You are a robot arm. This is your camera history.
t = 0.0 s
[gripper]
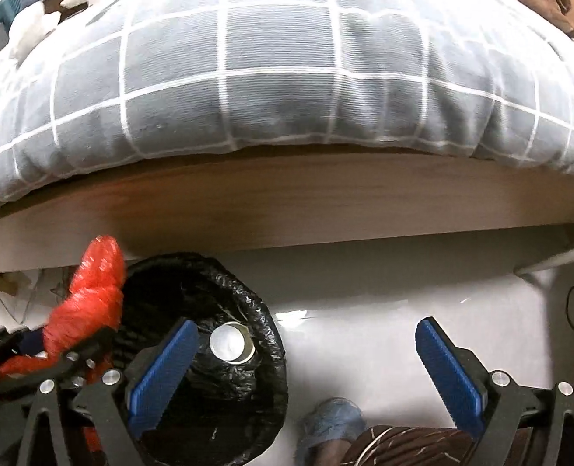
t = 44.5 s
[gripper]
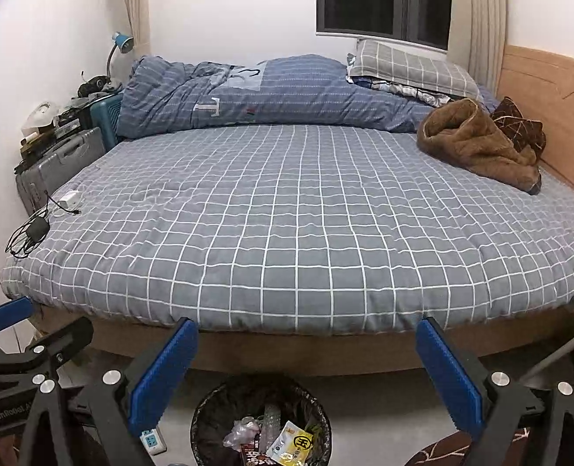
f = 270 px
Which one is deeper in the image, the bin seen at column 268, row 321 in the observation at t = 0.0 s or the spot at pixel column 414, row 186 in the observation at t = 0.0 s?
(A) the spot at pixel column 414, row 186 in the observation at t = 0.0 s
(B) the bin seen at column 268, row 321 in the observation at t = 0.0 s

B

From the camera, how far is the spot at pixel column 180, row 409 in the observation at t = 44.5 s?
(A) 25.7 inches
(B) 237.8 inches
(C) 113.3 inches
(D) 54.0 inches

A

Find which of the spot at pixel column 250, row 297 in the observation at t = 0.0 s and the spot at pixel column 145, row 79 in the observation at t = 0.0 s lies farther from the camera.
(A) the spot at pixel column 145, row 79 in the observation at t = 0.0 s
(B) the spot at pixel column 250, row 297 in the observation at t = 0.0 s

B

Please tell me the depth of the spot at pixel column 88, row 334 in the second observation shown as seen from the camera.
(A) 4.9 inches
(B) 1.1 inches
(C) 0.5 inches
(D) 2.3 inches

A

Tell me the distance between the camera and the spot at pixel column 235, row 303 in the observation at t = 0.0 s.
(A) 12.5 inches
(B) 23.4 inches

A

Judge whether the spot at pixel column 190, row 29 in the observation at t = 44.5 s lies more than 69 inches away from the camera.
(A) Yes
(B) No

B

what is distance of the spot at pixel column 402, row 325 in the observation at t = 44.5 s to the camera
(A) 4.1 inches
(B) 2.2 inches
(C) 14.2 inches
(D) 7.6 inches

C

